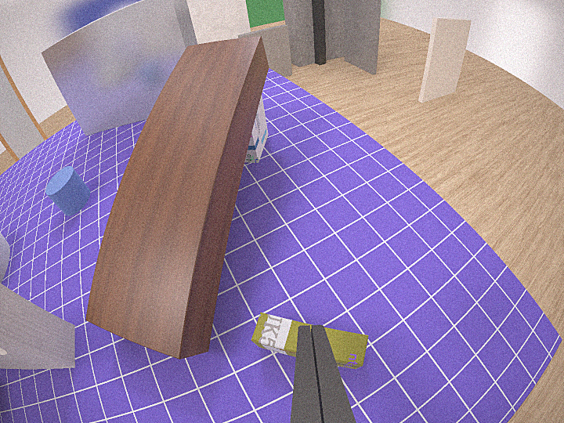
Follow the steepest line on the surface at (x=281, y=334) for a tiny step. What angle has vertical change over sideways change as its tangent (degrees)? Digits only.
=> 0
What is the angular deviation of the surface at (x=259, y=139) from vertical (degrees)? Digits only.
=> 0
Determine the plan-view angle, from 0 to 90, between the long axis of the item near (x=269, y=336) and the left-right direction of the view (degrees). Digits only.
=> 16
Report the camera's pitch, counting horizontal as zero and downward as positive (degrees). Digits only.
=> 52
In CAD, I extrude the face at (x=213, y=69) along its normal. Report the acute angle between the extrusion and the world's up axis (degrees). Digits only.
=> 16
